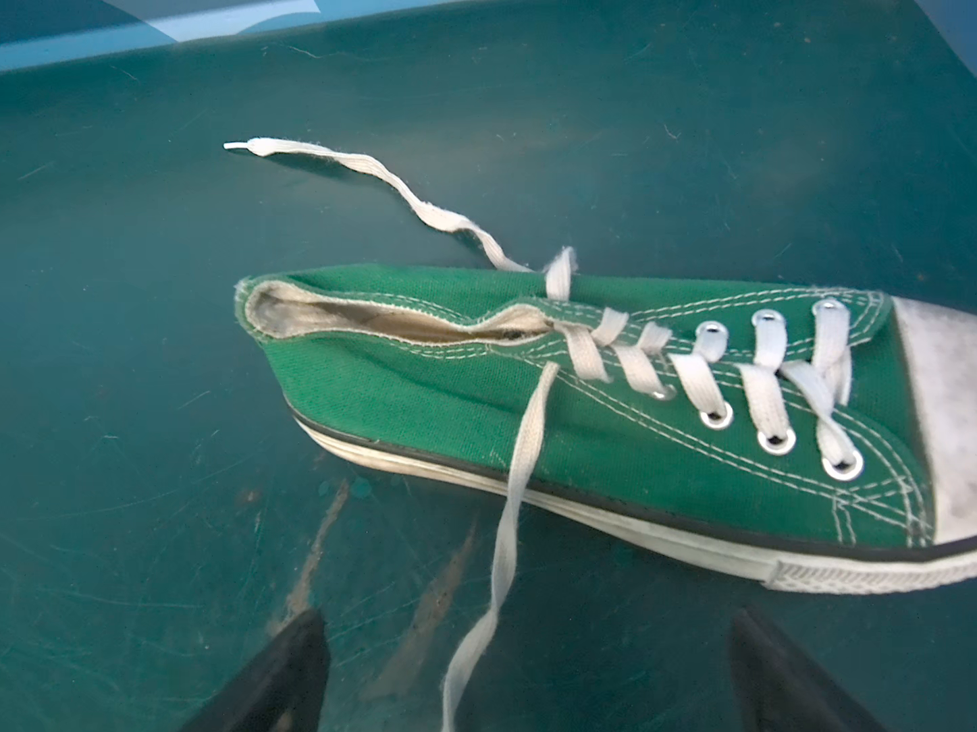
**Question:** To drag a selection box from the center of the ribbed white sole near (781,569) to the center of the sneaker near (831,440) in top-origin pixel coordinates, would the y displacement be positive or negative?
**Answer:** negative

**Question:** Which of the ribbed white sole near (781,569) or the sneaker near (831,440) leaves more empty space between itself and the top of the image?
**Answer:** the ribbed white sole

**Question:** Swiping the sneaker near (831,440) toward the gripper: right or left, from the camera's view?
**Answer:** left

